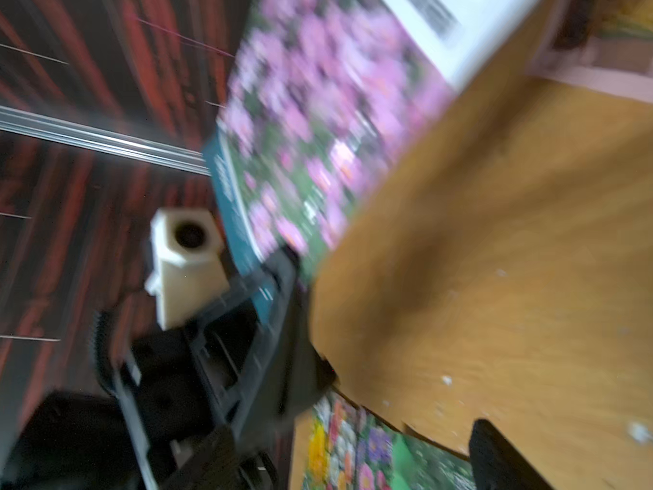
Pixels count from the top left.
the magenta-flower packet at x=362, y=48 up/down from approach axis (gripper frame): Up: 3.8 in.
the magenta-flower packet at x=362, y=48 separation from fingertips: 4.8 in.
